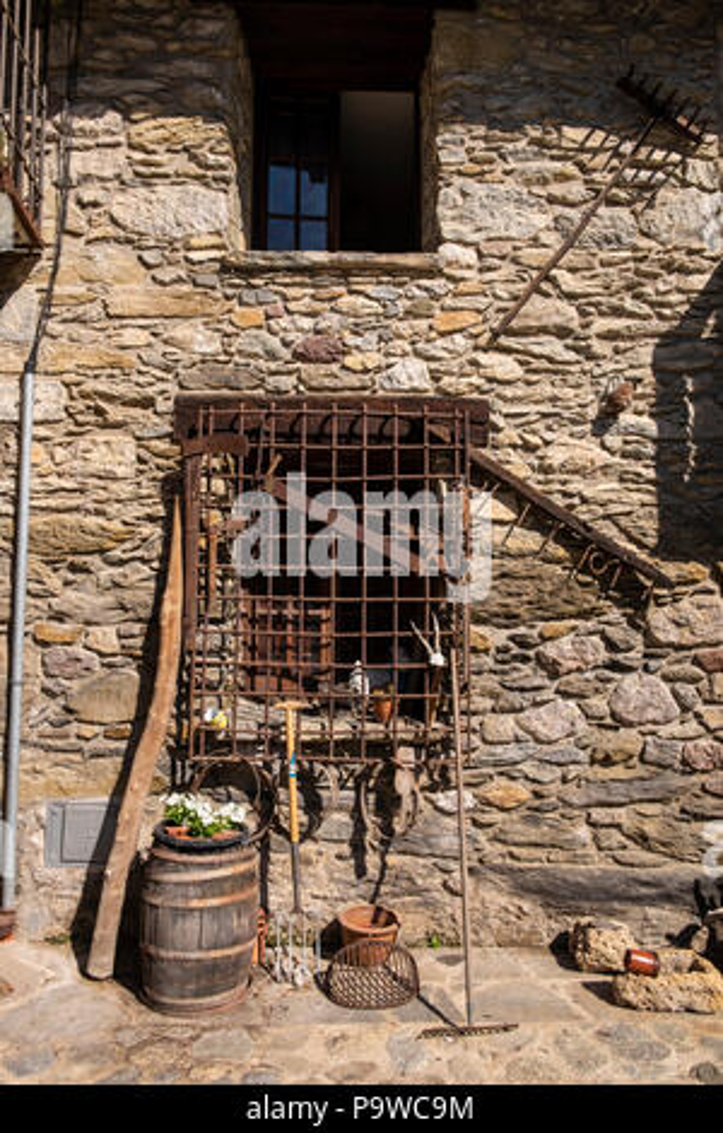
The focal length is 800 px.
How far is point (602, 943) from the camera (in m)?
3.47
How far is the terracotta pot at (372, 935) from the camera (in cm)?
342.2
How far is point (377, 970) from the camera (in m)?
3.30
